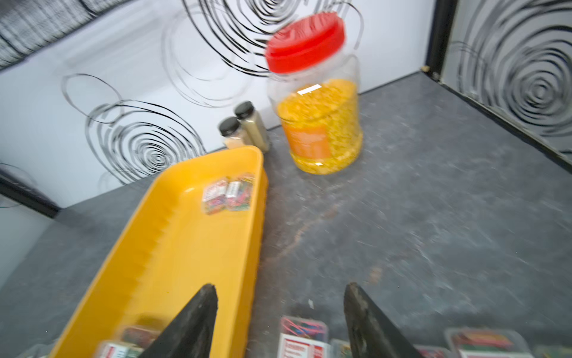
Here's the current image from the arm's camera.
When packing items in order from the camera's right side to its left side, would the gripper be packed after the jar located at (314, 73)?
yes
To bring the jar within the gripper's grasp, should the gripper travel toward the camera image's right side?
yes
